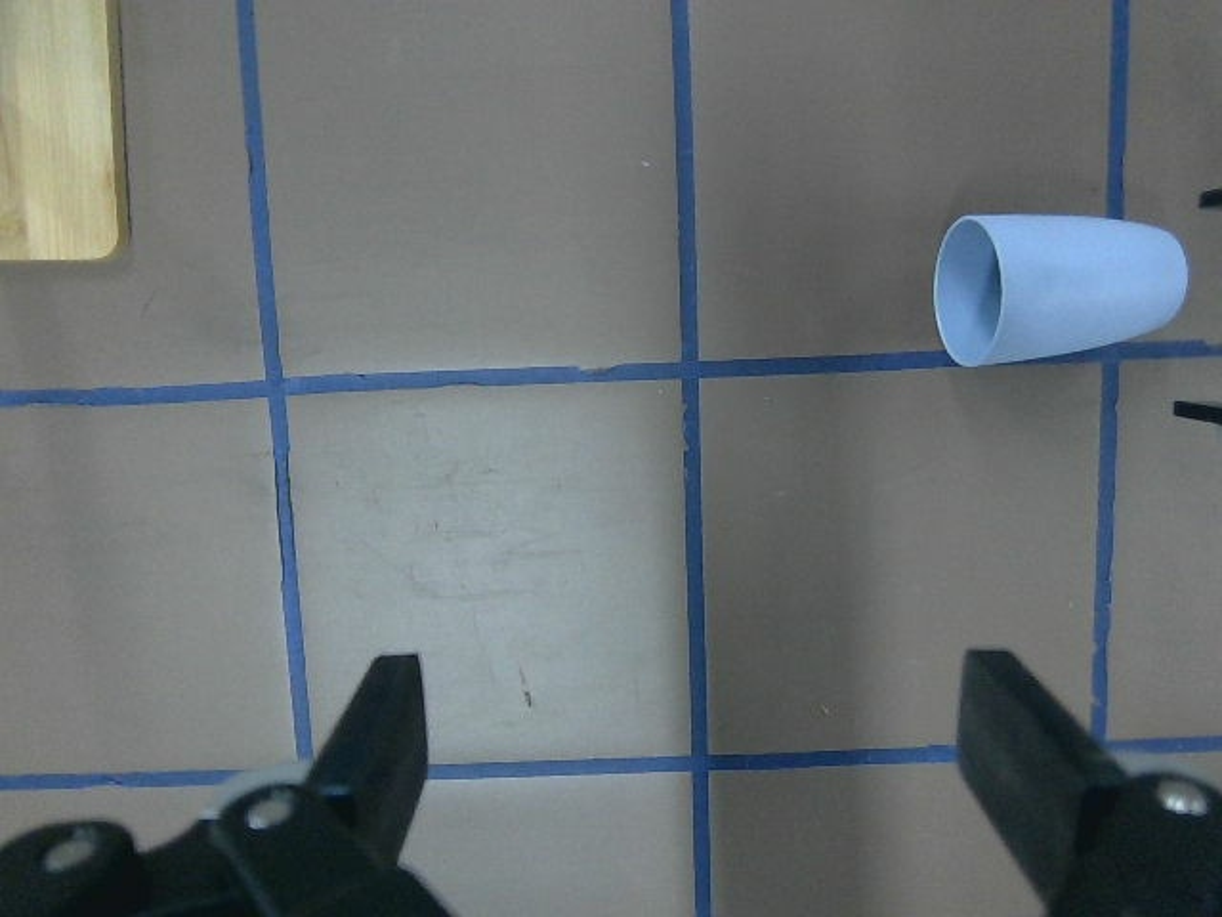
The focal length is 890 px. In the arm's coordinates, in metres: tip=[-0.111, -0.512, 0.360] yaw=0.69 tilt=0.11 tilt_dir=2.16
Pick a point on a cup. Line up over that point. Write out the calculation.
Cup: at (1028, 285)
Where the gripper would land: (654, 462)
Error right in the image ≈ 0.180 m
Error up in the image ≈ 0.090 m
Image right, in the arm's axes = (cos(yaw), sin(yaw)) = (cos(0.69), sin(0.69)) = (0.771, 0.637)
Image up, in the arm's axes = (-sin(yaw), cos(yaw)) = (-0.637, 0.771)
Move = error right × image right + error up × image up = 0.180 × (0.771, 0.637) + 0.090 × (-0.637, 0.771) = (0.081, 0.184) m
New position = tip + move = (-0.111, -0.512) + (0.081, 0.184) = (-0.030, -0.328) m
Length of the move = √(0.081² + 0.184²) = 0.201 m
Lined up already (within 0.02 m)? 0.201 ≥ 0.02, so no
